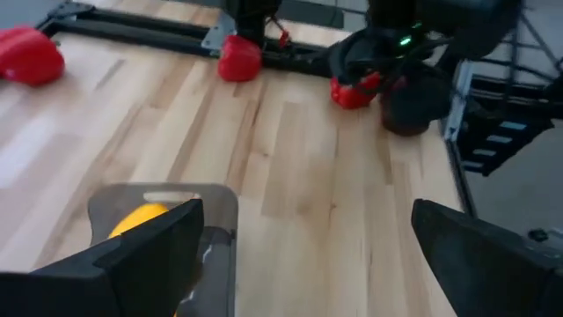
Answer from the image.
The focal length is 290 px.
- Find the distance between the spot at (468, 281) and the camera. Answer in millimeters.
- From where the picture was taken, the spot at (468, 281) is about 79 mm away.
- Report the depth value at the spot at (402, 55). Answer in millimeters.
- The spot at (402, 55) is at a depth of 310 mm.
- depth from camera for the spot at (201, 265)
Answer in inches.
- In camera coordinates, the spot at (201, 265) has a depth of 12.4 in.
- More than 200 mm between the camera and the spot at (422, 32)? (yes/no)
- Yes
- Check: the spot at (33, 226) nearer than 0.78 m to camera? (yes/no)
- Yes
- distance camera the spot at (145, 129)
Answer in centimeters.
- In camera coordinates, the spot at (145, 129) has a depth of 42.3 cm.
